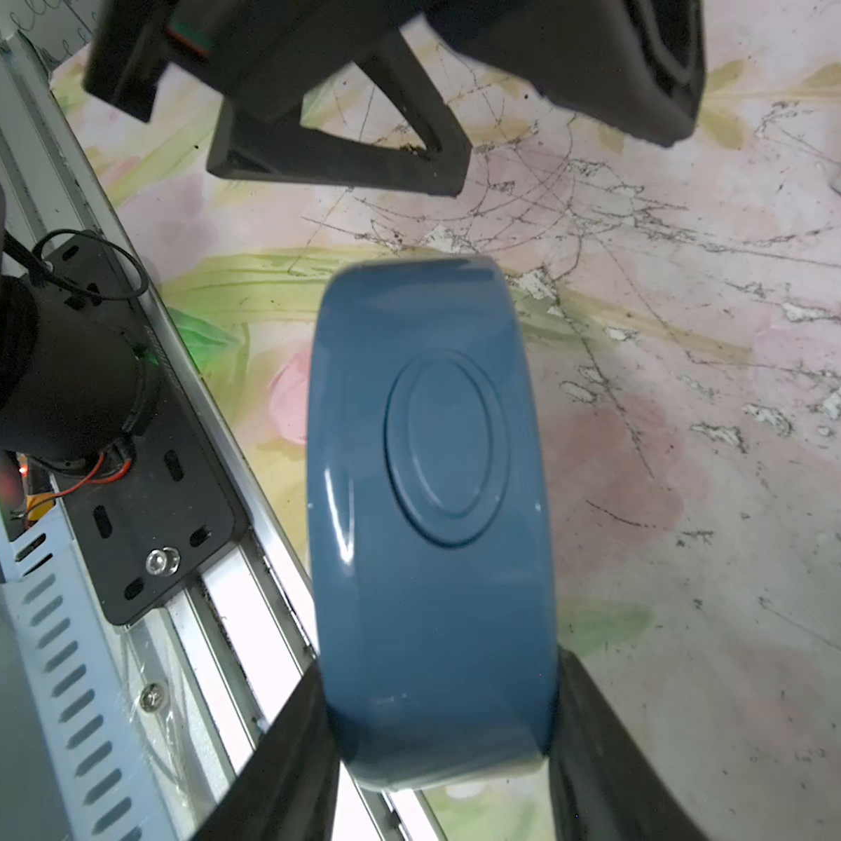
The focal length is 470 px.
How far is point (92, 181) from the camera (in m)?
0.290
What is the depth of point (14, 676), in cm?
20.9
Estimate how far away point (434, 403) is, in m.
0.076
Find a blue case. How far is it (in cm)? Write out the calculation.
Position in the image: (427, 492)
Edges: (309, 533), (547, 512)
Size in the image = √((547 - 309)² + (533 - 512)²) = 239 px
Actual size ≈ 3.8 cm
Depth = focal length × actual size / size in the image = 470 × 3.8 / 239 = 7.5 cm
